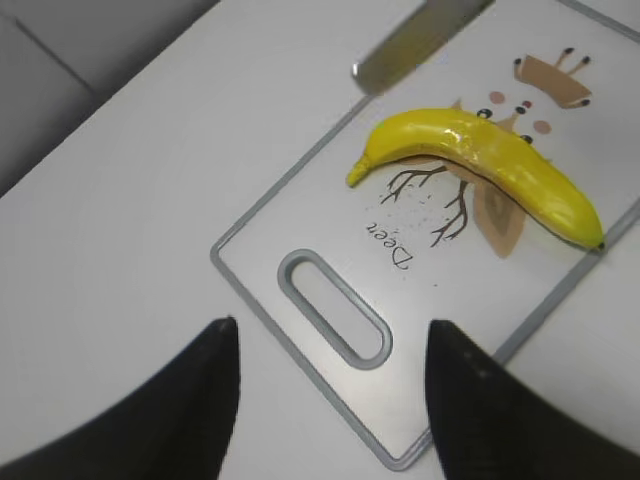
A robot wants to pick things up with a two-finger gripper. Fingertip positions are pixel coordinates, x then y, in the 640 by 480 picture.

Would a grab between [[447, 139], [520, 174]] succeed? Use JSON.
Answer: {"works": false, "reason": "too_narrow"}

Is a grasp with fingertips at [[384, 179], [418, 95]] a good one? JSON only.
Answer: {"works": false, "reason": "off_balance"}

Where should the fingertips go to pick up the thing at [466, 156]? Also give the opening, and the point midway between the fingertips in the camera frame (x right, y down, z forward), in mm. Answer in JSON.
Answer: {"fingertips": [[471, 206], [508, 116]], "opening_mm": 80, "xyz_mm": [127, -49, 375]}

